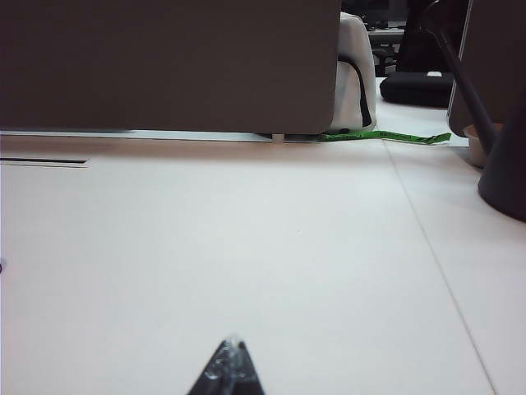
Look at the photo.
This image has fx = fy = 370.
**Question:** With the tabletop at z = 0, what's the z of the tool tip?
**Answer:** 16.1 cm.

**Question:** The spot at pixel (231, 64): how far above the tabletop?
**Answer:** 14.4 cm.

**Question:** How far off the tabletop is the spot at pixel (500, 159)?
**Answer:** 5.7 cm.

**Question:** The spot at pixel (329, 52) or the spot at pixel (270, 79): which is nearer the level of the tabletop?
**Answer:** The spot at pixel (270, 79).

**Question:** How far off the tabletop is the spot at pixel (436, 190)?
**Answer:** 0.0 cm.

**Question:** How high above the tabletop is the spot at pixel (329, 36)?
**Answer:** 18.8 cm.

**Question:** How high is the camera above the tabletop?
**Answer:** 23.7 cm.

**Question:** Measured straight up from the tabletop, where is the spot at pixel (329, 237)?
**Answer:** 0.0 cm.

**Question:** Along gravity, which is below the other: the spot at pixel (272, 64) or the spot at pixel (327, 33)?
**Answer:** The spot at pixel (272, 64).

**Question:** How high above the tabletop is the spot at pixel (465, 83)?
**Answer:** 12.6 cm.

